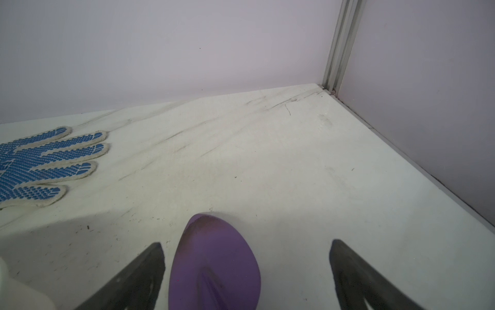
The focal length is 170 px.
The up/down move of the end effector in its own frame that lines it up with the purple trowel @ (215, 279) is 4 centimetres down.
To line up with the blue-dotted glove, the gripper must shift left.
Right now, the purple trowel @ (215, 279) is 5 centimetres from the gripper tips.
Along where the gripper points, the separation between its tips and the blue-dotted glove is 15 centimetres.
